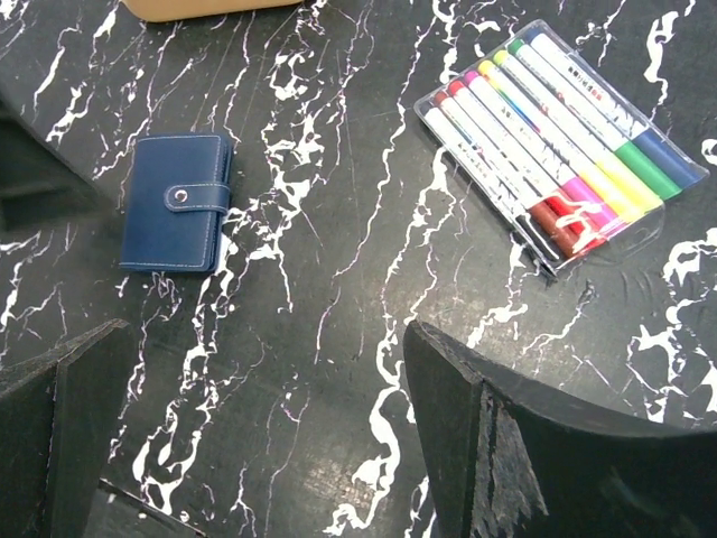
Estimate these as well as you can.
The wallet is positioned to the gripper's left.
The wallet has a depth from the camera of 35cm.
